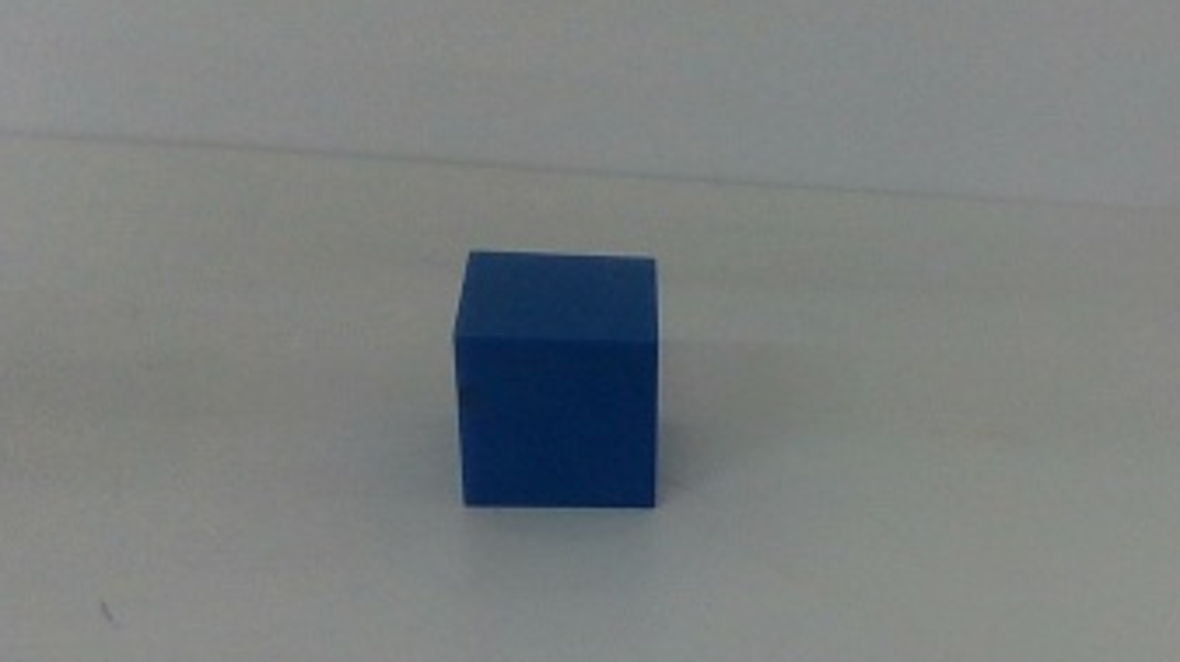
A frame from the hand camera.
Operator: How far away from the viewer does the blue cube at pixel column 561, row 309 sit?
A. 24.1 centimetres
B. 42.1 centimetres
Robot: B
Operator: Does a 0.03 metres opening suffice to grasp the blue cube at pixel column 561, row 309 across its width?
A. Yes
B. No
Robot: B
